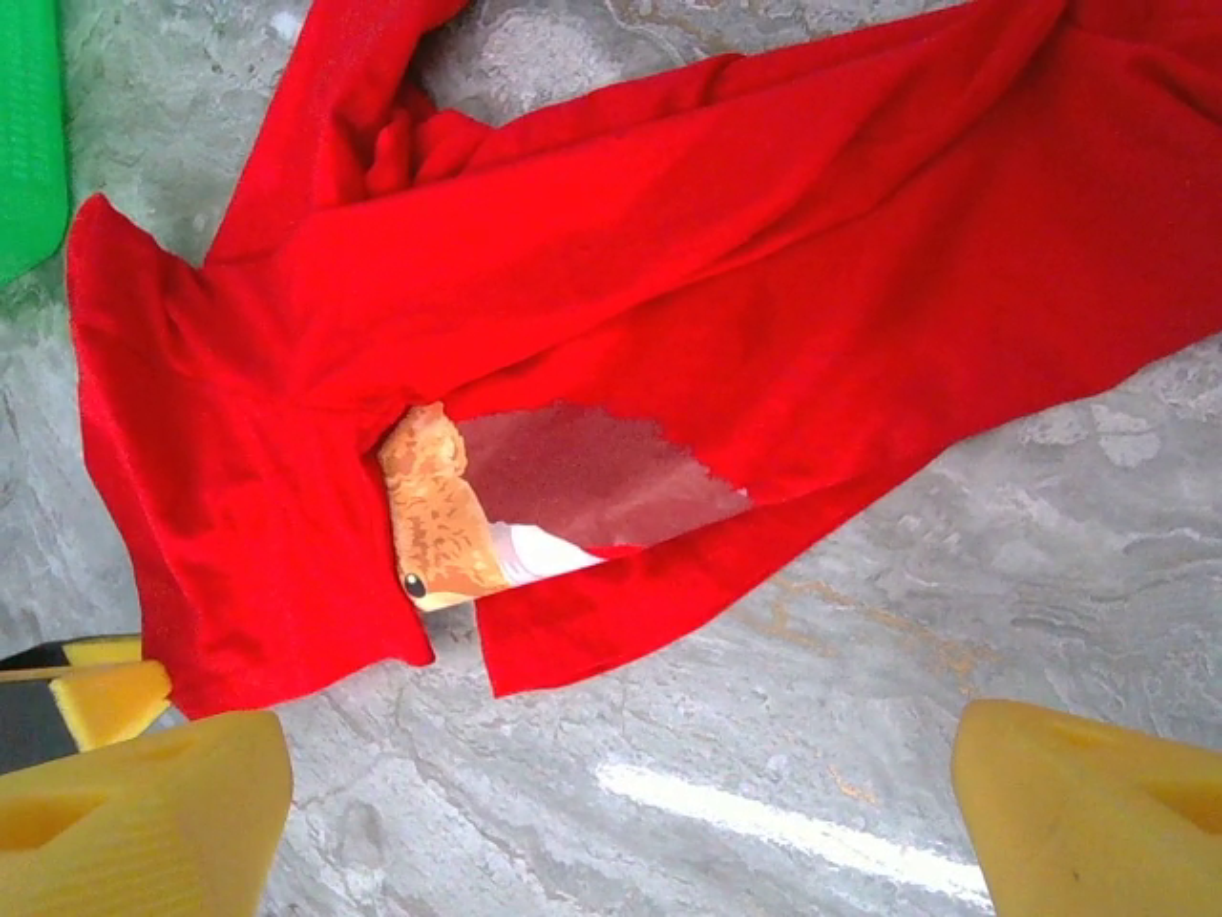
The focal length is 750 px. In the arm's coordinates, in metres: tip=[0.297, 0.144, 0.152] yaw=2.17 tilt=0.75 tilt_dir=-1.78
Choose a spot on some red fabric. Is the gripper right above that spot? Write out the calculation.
Red fabric: at (833, 256)
Spot straight below the gripper: (887, 612)
Gap right in the image: about -0.005 m
Gap up in the image: about 0.097 m
Image right, in the arm's axes = (cos(yaw), sin(yaw)) = (cos(2.17), sin(2.17)) = (-0.564, 0.826)
Image up, in the arm's axes = (-sin(yaw), cos(yaw)) = (-0.826, -0.564)
Move = gap right * image right + gap up * image up = -0.005 * (-0.564, 0.826) + 0.097 * (-0.826, -0.564) = (-0.077, -0.059) m
Target = tip + move = (0.297, 0.144) + (-0.077, -0.059) = (0.220, 0.085) m
Distance to move = sqrt((-0.077)^2 + (-0.059)^2) = 0.097 m
Lined up (within 0.02 m)? 0.097 >= 0.02, so no
